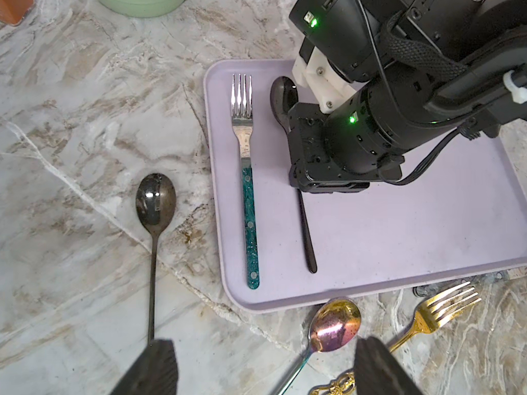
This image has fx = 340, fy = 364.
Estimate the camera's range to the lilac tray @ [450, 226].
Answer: ~394 mm.
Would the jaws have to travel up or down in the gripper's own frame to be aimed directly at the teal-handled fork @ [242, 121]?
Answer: Down.
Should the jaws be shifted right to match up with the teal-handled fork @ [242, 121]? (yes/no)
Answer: No.
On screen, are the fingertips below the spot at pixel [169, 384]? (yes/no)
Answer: No.
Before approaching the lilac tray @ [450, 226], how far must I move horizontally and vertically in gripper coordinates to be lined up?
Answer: Right: 208 mm, down: 156 mm.
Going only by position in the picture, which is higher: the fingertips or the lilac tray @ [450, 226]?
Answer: The lilac tray @ [450, 226].
